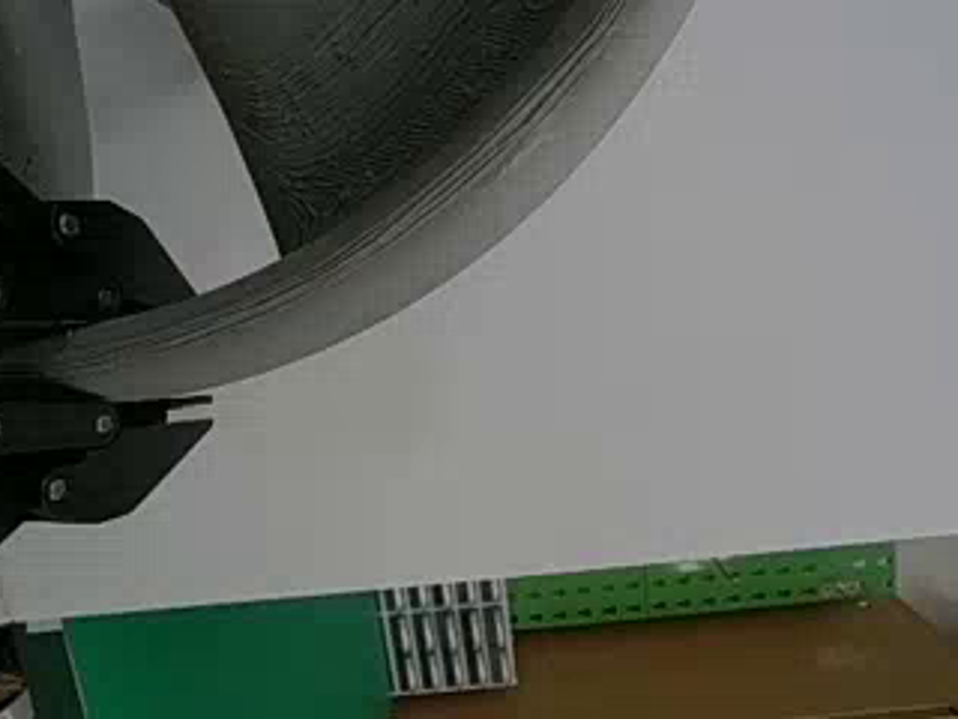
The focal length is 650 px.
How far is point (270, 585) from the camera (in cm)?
34.0
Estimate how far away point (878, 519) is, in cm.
32.2
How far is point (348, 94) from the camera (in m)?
0.12
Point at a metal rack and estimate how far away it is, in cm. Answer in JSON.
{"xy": [450, 636], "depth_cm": 113.9}
